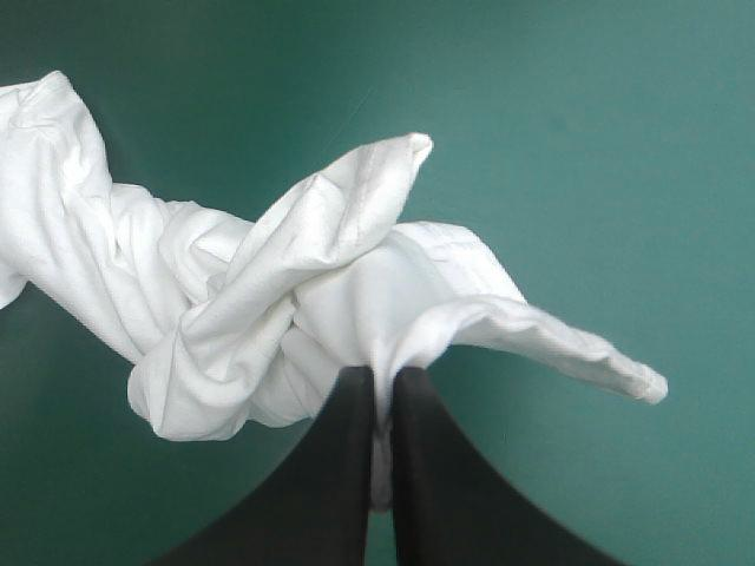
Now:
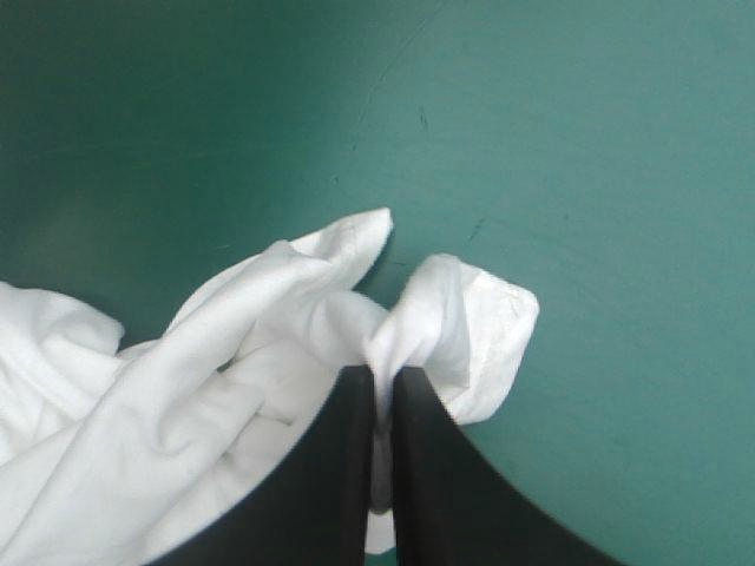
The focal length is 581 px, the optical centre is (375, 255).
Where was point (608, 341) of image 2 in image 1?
[483, 346]
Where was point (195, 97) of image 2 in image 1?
[183, 186]
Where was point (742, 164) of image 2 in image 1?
[574, 212]
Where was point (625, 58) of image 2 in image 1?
[487, 142]
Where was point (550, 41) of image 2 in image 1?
[433, 133]
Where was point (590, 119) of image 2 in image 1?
[463, 187]
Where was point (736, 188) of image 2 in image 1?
[570, 230]
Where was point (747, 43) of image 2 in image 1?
[574, 125]
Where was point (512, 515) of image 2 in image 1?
on the gripper
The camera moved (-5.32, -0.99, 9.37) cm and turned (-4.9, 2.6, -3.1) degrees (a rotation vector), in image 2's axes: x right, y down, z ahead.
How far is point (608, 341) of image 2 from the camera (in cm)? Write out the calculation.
Match in image 1: (483, 346)
Lens distortion: small
With the camera's turn undone = (483, 346) rotated by (4.9, -2.6, 3.1) degrees = (451, 300)
Disparity in x = 451 − 608 = -157 px
Pixels from centre = 451 − 375 = 76 px
Depth = (focal length × move right − pixels from centre × move ahead) ÷ disparity = (581 × (-5.32) − 76 × 9.37) ÷ (-157) = (-3090.92 − 712.12) ÷ (-157) = -3803.04 ÷ (-157) = 24.2 cm
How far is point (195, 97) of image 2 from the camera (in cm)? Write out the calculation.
Match in image 1: (183, 186)
Lens distortion: small
With the camera's turn undone = (183, 186) rotated by (4.9, -2.6, 3.1) degrees = (156, 122)
Disparity in x = 156 − 195 = -39 px
Pixels from centre = 156 − 375 = -219 px
Depth = (focal length × move right − pixels from centre × move ahead) ÷ disparity = (581 × (-5.32) − (-219) × 9.37) ÷ (-39) = (-3090.92 − (-2052.03)) ÷ (-39) = -1038.89 ÷ (-39) = 26.6 cm
